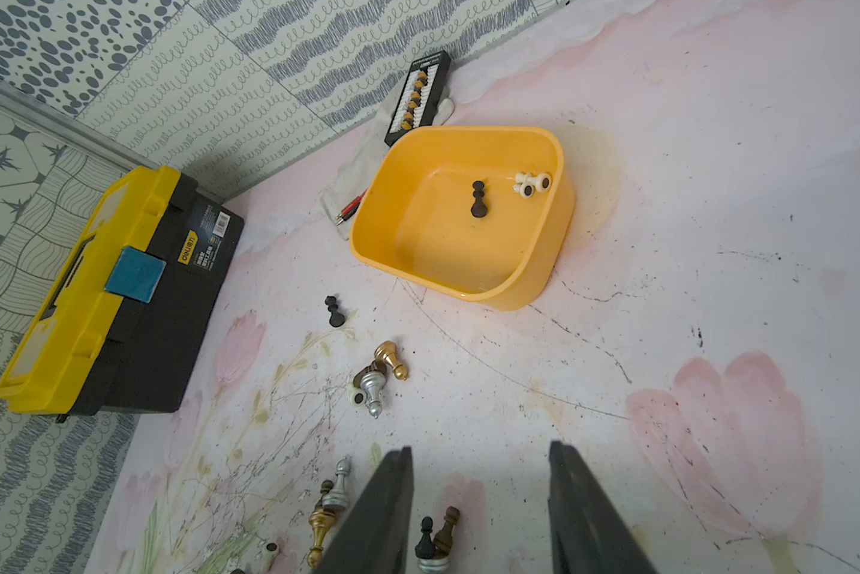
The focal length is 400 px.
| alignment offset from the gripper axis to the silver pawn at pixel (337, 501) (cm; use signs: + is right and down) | [-12.8, +28.3] |
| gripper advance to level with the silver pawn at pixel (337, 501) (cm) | 17.1 |
